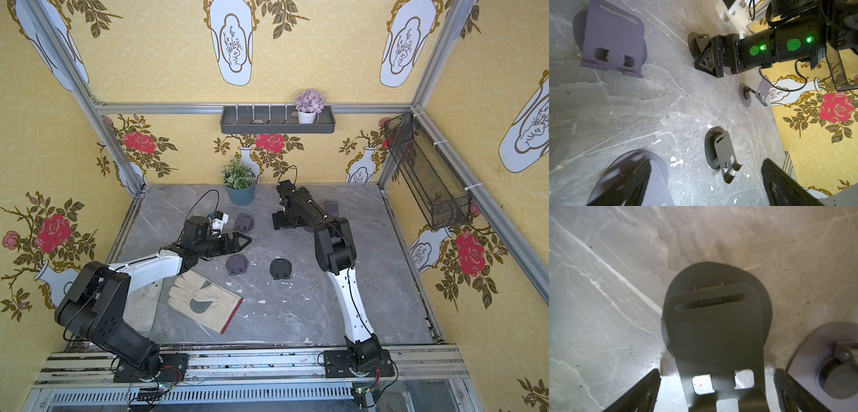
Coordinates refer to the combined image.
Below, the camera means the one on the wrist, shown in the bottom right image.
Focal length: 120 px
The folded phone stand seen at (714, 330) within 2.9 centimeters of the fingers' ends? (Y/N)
N
